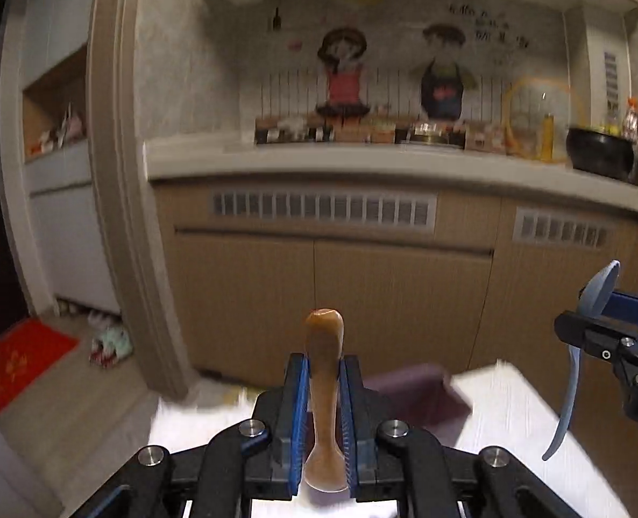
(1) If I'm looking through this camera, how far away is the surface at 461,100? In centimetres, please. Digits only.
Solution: 108.2
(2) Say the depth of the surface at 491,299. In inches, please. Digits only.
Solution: 29.6
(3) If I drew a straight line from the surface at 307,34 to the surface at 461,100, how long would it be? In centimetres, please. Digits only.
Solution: 67.5
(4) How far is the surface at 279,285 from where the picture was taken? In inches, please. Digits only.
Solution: 35.8
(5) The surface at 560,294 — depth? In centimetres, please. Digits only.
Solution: 68.8
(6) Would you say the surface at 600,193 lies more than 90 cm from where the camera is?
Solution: nope
